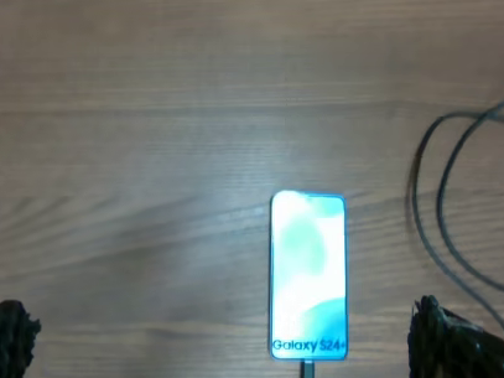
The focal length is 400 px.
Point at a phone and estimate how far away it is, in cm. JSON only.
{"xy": [308, 285], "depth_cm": 39.0}
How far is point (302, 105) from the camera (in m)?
0.43
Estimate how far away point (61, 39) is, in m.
0.42
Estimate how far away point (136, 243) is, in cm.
38.9
